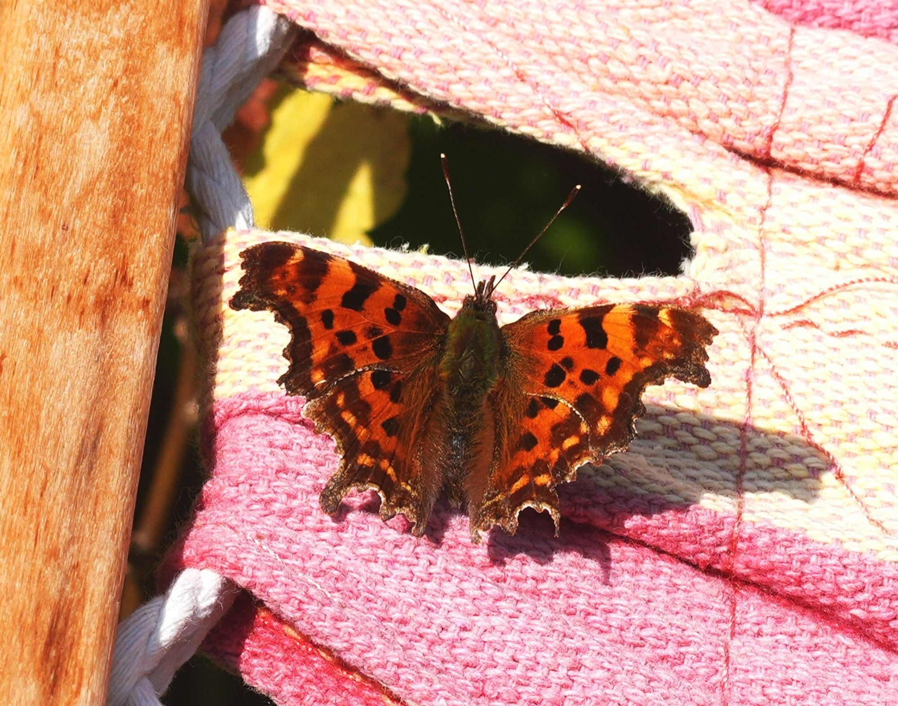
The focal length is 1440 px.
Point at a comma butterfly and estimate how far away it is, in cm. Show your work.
Location: (460, 381)
Endpoints: (231, 302), (705, 385)
Apparent size = sqrt((705 - 231)^2 + (385 - 302)^2) = 481 px
Physical size: about 4.8 cm
Depth = focal length * physical size / apparent size = 1440 * 4.8 / 481 = 14.4 cm
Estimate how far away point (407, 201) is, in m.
0.191
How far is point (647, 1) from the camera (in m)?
0.166
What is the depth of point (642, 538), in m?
0.152
